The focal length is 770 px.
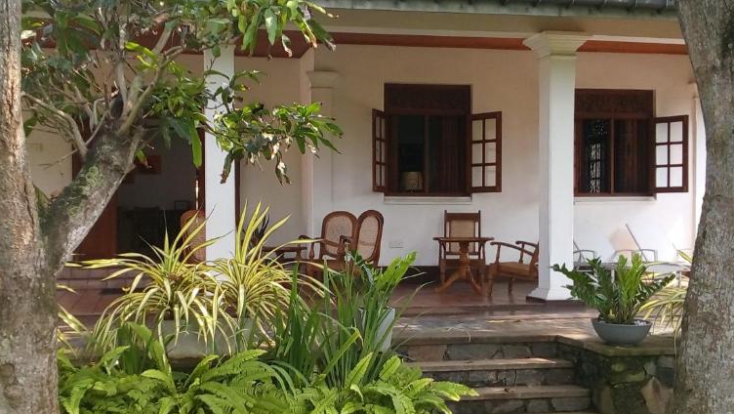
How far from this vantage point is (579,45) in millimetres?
7257

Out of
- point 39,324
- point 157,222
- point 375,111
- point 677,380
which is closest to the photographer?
point 39,324

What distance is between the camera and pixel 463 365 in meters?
5.11

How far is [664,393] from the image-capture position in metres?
4.98

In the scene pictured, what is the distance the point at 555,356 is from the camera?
543 cm

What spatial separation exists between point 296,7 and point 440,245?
5353mm

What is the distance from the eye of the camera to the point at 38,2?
3.95 m

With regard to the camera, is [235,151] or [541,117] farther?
[541,117]

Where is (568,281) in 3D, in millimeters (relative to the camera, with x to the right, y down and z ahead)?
(1873, 695, 7233)

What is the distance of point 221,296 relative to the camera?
14.8ft

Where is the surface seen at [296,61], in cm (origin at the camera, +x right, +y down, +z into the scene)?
(-86, -176, 934)

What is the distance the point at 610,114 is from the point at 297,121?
22.8 feet

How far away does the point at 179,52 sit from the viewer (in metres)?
3.84

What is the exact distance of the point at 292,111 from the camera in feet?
12.8

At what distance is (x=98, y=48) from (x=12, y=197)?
153 centimetres

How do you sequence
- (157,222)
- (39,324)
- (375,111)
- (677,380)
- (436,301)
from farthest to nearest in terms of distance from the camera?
(157,222)
(375,111)
(436,301)
(677,380)
(39,324)

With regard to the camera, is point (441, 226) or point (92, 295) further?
point (441, 226)

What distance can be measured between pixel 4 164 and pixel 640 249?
329 inches

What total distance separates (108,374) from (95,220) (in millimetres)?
939

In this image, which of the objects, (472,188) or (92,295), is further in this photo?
(472,188)

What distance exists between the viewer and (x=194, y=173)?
13859mm

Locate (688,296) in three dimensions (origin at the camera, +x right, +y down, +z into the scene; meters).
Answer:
(1.57, 0.44, 3.80)

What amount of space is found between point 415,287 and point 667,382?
13.7 ft
